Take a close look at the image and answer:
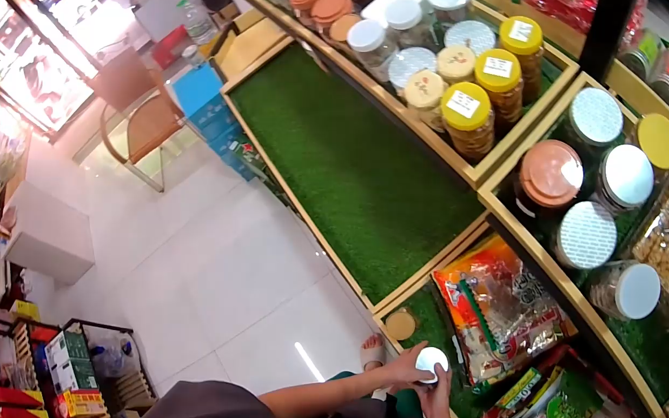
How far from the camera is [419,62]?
0.56 metres

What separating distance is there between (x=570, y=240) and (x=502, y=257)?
0.37m

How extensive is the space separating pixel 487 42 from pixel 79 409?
1.92m

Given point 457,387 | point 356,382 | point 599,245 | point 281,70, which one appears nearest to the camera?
point 599,245

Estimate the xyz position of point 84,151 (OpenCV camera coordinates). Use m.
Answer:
(-2.414, -0.499, 2.509)

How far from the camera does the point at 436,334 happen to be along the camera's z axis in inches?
33.05

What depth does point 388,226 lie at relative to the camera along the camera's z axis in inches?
38.86

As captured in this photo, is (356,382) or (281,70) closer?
(356,382)

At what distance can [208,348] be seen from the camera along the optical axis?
5.600 ft

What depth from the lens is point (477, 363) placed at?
727 mm

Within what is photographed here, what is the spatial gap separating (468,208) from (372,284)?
0.35 metres

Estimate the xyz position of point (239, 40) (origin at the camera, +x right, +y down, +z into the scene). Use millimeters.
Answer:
(-555, -967, 1698)

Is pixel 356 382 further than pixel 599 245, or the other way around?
pixel 356 382

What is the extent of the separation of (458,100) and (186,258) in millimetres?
1877

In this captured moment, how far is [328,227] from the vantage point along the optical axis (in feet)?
3.50

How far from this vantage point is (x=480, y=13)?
0.58 metres

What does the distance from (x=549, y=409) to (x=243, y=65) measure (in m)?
1.86

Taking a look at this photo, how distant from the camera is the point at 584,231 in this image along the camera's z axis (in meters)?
0.39

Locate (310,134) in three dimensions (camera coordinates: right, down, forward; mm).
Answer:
(-89, -269, 1186)

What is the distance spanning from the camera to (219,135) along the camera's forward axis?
5.275 feet

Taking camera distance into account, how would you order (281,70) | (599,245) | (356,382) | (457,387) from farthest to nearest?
(281,70) > (457,387) > (356,382) > (599,245)

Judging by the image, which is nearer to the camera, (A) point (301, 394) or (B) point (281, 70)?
(A) point (301, 394)

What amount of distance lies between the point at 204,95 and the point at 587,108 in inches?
60.35
